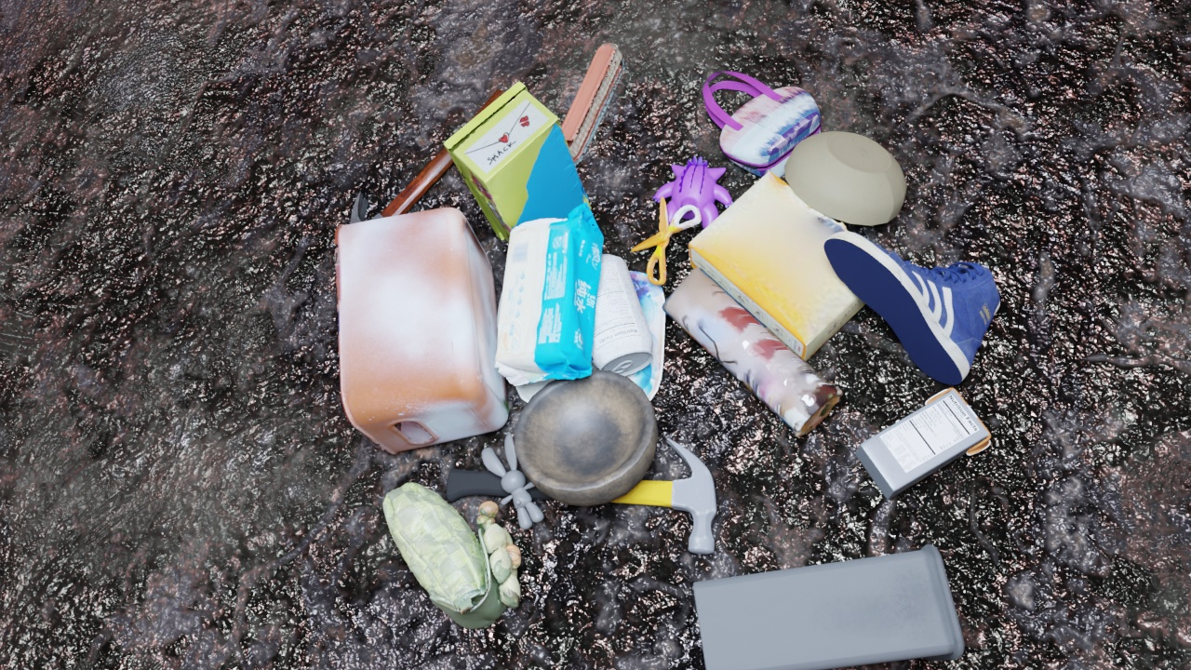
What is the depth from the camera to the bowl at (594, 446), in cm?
96.9
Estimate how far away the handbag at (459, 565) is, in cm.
96.2
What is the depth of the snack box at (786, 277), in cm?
103.4
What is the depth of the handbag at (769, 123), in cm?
113.6
